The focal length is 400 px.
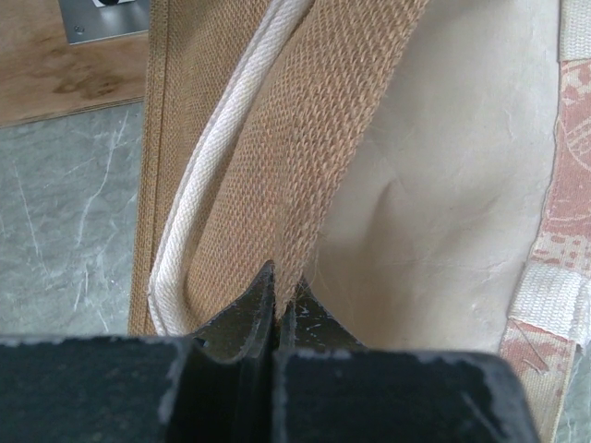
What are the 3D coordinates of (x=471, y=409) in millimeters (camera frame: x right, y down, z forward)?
(14, 15, 30)

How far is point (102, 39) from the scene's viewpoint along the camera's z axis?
1.208 feet

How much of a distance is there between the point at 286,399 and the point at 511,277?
220 millimetres

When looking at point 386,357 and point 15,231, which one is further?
point 15,231

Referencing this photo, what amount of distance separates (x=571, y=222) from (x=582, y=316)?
2.11 inches

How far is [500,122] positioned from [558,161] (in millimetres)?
41

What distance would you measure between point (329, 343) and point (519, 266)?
0.182m

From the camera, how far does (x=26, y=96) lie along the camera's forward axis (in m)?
0.358

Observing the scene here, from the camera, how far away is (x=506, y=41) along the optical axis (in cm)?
24.3

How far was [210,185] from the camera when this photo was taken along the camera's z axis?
0.170 meters

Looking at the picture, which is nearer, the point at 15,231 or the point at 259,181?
the point at 259,181

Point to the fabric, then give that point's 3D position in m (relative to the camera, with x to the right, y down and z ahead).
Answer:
(282, 288), at (-0.004, 0.019, 0.113)

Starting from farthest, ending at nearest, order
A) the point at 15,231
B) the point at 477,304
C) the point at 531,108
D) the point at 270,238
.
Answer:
the point at 15,231
the point at 531,108
the point at 477,304
the point at 270,238

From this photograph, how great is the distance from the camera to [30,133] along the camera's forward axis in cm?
36.4

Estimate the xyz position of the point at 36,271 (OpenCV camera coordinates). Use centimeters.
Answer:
(-22.7, 4.4, 35.0)

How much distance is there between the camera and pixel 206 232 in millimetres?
172

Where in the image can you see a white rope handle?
[208, 157]

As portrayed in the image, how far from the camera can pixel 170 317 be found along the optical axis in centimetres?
17.1

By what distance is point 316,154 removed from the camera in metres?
0.127
